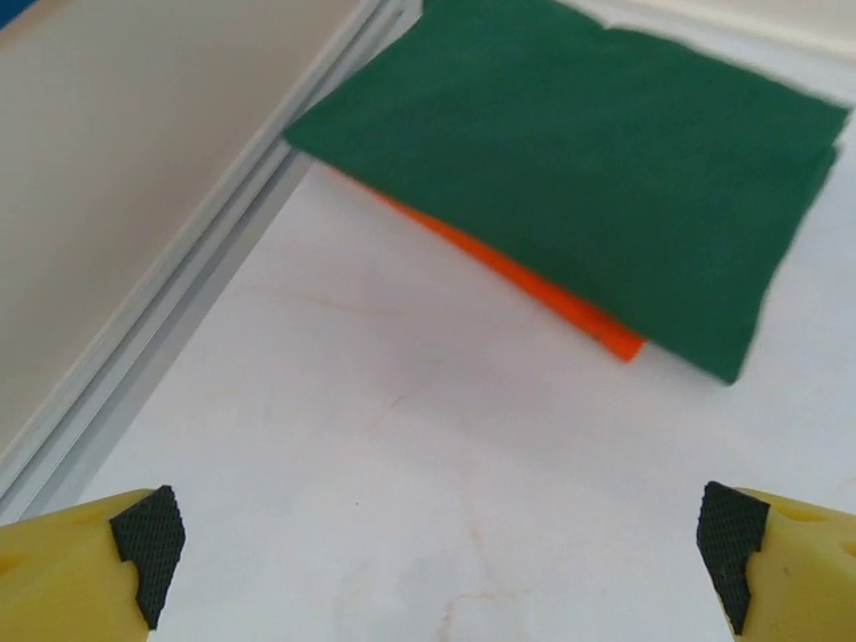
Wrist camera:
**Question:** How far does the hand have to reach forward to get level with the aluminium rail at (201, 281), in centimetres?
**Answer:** 23.1 cm

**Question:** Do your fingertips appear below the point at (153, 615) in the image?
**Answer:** no

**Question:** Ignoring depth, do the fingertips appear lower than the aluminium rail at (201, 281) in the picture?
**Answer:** yes

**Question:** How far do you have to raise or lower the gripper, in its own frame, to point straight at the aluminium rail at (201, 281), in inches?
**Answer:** down 1.8 in

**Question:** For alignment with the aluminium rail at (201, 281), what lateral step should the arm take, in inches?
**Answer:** left 5.6 in

